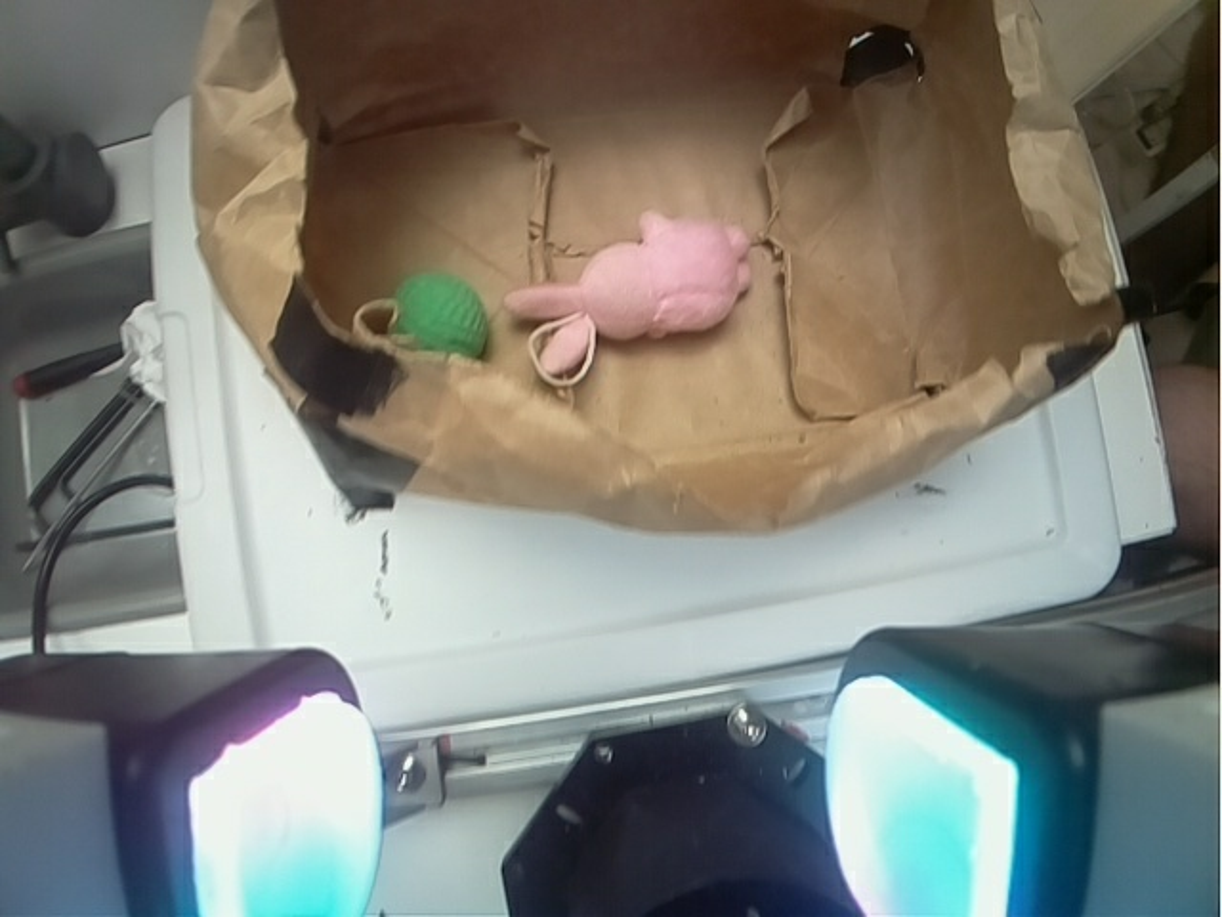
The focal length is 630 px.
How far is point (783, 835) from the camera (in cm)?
21.0
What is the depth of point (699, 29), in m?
0.262
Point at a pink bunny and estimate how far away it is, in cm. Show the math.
Location: (676, 281)
Endpoints: (530, 343), (746, 236)
Span in the image = sqrt((746 - 530)^2 + (343 - 236)^2) = 241 px
Real span: about 9.9 cm
Distance from the camera = focal length * real span / span in the image = 630 * 9.9 / 241 = 25.9 cm
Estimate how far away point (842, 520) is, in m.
0.271
